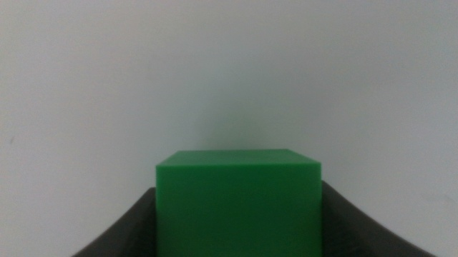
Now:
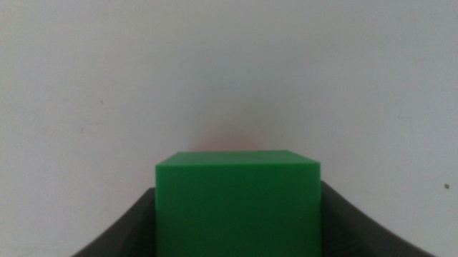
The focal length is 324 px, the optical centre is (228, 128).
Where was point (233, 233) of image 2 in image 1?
moved
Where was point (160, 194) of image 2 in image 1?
on the gripper
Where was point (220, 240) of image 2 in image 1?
moved
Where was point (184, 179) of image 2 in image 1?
moved
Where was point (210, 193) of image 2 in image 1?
moved
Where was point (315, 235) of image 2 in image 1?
on the gripper
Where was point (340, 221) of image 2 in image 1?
on the gripper
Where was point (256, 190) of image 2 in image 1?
moved
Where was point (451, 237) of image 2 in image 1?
out of view
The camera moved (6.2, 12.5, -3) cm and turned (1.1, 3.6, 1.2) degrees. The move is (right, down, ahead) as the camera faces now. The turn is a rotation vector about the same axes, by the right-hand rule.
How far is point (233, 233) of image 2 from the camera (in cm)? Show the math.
In image 1: it moved, so can't triangulate
Estimated depth ≈ 10.6 cm
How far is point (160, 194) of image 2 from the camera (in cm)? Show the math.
In image 1: it moves with the camera, so can't triangulate
Estimated depth ≈ 10.5 cm
